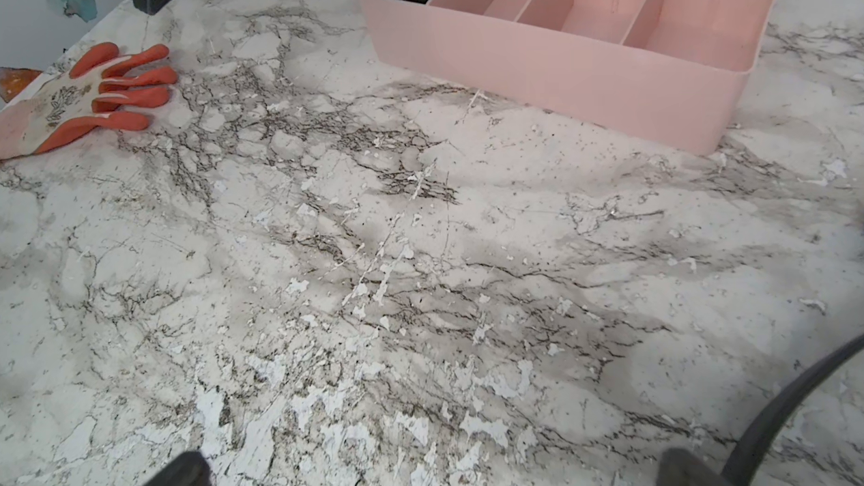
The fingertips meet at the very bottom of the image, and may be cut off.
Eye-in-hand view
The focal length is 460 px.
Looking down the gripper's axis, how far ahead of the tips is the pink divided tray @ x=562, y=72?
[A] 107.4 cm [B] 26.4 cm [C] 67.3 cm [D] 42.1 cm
B
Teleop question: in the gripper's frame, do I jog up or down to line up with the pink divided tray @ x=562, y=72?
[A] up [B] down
A
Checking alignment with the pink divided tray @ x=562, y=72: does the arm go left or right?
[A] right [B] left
A
